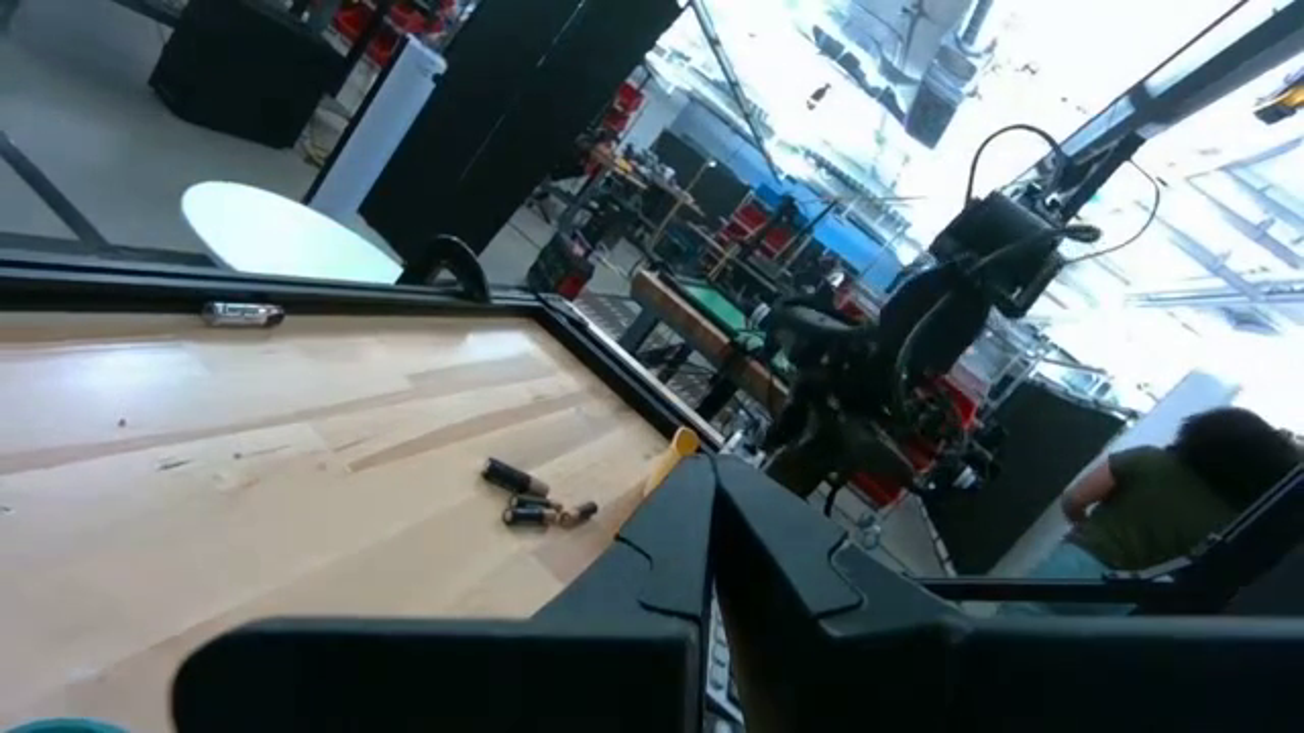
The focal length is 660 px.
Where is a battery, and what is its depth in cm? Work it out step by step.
Pixel: (225, 314)
Edge pixels: (202, 314), (284, 314)
Size in the image = 284 - 202 = 82 px
Real size ~ 4.8 cm
Distance = focal length * real size / size in the image = 660 * 4.8 / 82 = 38.6 cm
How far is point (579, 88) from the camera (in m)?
2.702
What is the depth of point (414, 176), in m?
2.773
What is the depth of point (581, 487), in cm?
54.3
